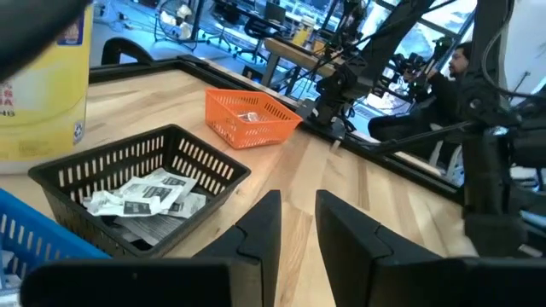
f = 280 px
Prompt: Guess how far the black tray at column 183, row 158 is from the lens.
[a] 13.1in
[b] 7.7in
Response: [a]

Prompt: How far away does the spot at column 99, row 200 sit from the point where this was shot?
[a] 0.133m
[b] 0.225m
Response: [b]

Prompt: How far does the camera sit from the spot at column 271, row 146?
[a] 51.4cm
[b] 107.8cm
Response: [a]

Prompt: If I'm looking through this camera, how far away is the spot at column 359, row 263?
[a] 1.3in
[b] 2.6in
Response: [b]

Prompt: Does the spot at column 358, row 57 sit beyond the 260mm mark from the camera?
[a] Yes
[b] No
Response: [a]

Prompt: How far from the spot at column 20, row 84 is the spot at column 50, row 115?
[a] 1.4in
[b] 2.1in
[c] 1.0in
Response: [a]

